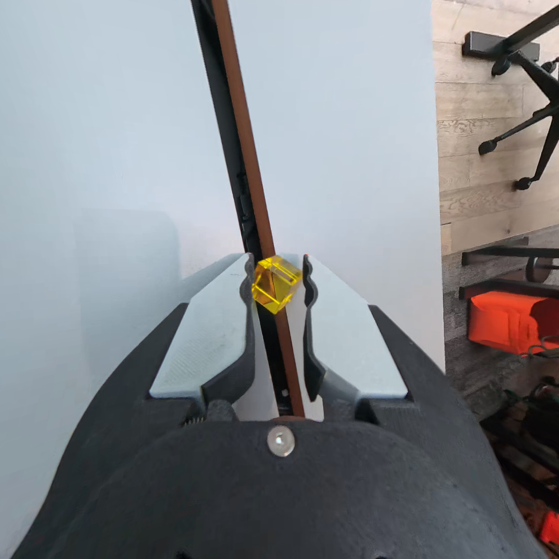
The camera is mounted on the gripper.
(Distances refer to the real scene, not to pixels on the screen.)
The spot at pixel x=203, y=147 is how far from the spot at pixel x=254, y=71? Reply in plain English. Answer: 5.6cm
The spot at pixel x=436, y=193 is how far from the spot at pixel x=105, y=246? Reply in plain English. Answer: 24.9cm
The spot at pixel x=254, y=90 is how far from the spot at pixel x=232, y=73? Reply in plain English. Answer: 1.6cm
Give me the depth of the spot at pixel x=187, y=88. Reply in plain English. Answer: Approximately 12.8cm.
